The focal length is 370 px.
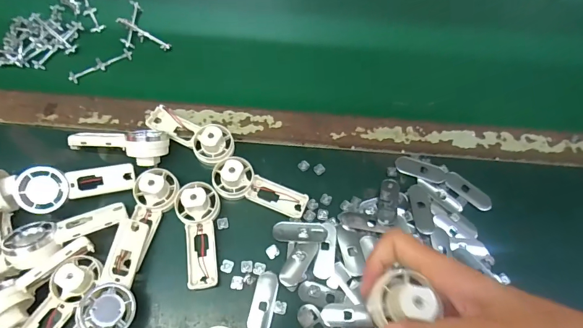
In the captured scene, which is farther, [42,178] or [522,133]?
[522,133]

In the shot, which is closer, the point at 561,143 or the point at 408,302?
the point at 408,302

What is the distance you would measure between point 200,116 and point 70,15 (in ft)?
0.735

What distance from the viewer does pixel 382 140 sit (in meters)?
0.395

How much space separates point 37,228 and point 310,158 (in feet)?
0.823

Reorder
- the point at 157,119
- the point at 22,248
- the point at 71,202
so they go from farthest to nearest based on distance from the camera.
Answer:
the point at 157,119 > the point at 71,202 > the point at 22,248

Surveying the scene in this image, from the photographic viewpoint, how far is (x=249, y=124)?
0.393 m

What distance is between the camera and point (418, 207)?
0.355 m

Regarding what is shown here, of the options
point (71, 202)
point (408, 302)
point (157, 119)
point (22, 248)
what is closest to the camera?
point (408, 302)

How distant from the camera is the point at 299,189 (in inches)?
14.37

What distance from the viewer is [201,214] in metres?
0.334

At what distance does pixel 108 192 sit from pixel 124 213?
0.032 metres

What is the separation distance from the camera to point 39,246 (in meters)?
0.297

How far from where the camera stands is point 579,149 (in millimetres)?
399

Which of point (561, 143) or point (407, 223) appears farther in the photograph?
point (561, 143)

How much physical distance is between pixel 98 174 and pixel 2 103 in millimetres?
157

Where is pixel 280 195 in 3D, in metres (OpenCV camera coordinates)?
(-0.011, 0.031, 0.356)

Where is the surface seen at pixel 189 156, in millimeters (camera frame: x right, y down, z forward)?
(-102, -8, 371)

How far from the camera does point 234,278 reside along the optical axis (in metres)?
0.322

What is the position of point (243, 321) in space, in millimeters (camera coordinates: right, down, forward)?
(-40, 133, 310)

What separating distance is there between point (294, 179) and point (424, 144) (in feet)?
0.481

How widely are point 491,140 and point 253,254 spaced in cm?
28.1

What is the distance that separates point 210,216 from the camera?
0.333 metres
